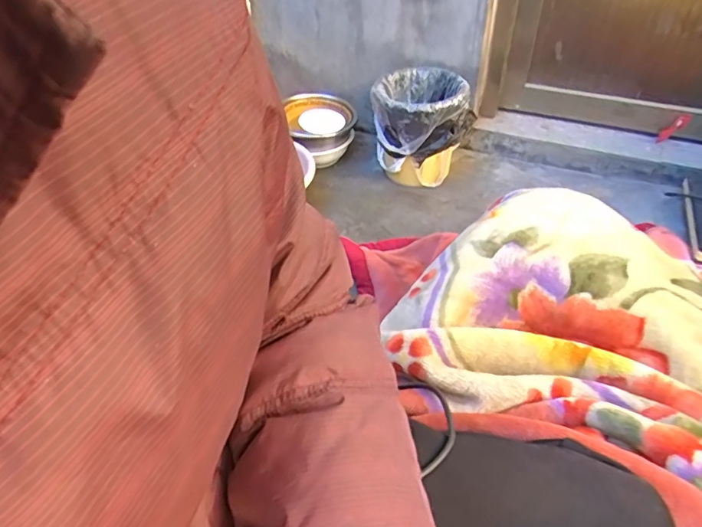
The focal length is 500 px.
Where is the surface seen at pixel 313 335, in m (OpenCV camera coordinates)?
(-0.021, 0.040, 0.281)

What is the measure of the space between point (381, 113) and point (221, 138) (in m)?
1.074

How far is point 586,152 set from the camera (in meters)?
1.288

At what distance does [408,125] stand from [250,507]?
1.013 metres

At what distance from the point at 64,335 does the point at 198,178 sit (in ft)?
0.167

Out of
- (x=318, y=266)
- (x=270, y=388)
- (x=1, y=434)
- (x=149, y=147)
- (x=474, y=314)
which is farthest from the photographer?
(x=474, y=314)

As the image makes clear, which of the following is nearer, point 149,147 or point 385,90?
point 149,147

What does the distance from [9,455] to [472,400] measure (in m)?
0.556

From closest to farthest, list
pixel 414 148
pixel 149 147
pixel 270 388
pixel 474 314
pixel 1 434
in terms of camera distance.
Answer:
pixel 1 434, pixel 149 147, pixel 270 388, pixel 474 314, pixel 414 148

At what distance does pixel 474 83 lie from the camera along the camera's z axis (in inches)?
47.19

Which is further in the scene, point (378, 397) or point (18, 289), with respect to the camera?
point (378, 397)

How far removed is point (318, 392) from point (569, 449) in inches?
10.26

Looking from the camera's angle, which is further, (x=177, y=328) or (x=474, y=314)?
(x=474, y=314)

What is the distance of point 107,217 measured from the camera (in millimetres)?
116

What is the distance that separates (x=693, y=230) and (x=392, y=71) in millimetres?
791

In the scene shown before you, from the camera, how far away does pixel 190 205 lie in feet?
0.430

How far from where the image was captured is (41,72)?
2.47 inches

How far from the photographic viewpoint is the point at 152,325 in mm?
125

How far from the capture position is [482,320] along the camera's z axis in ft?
2.220

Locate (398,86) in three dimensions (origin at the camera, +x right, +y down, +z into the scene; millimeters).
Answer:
(118, -443, 1248)

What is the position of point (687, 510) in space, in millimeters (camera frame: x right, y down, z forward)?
(273, 201, 404)

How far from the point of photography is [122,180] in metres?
0.118

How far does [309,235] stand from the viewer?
0.984ft
